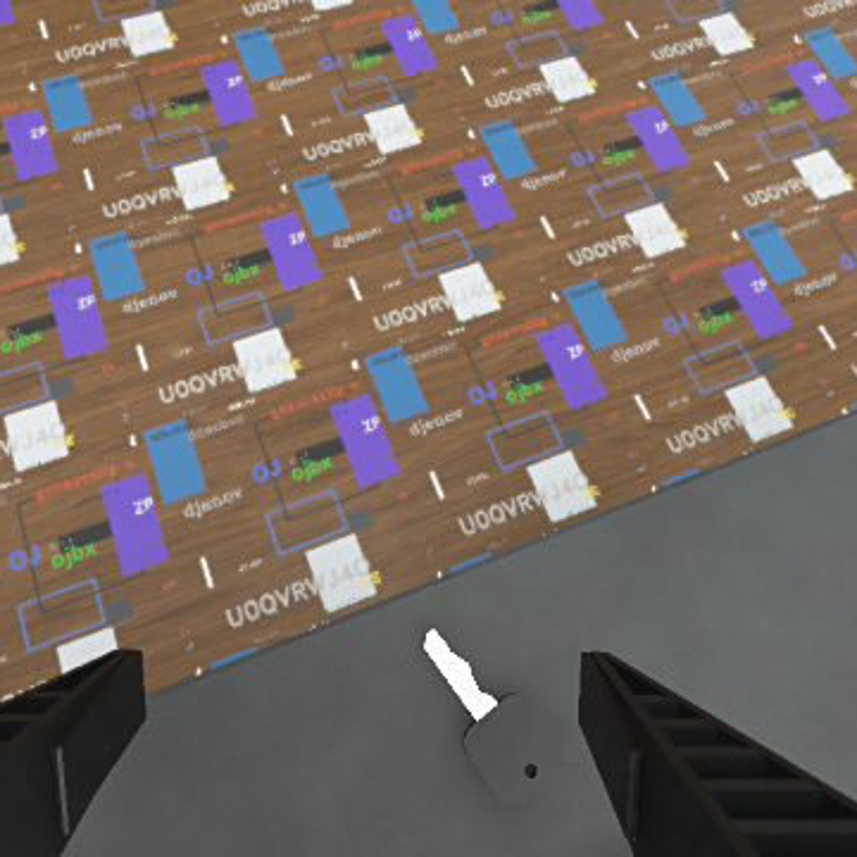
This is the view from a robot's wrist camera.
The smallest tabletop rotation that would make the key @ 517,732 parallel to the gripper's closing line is 53°.
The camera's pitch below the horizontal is 71°.
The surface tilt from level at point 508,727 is 0°.
